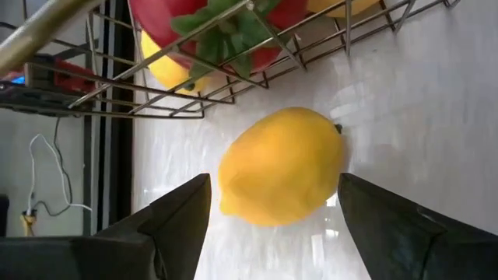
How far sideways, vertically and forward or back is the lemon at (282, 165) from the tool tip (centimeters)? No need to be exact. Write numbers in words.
Zero centimetres to the right, one centimetre up, zero centimetres forward.
